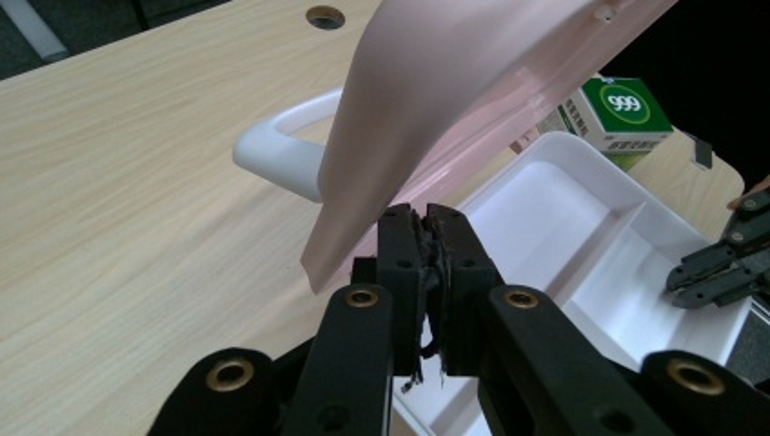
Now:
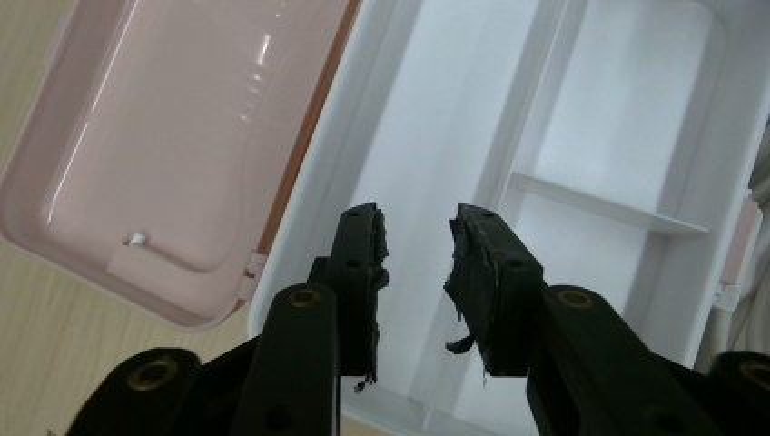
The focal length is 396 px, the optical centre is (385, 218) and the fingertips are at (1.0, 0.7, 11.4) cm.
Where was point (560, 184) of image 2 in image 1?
[588, 316]
